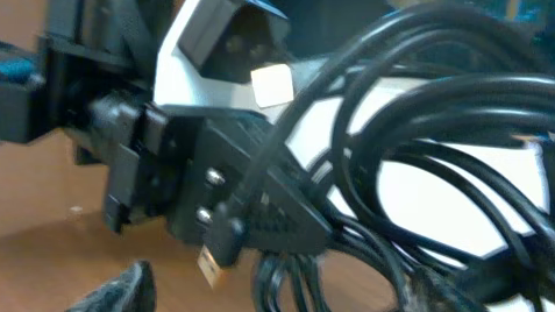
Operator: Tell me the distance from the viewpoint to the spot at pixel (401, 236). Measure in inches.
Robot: 6.1
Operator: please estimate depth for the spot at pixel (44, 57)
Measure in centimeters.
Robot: 23.0
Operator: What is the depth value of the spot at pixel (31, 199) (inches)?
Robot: 35.7
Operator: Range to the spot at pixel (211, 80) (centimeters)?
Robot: 20.0
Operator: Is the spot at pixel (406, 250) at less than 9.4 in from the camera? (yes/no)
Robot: Yes
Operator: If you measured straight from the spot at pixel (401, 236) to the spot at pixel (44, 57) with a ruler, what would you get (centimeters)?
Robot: 22.7
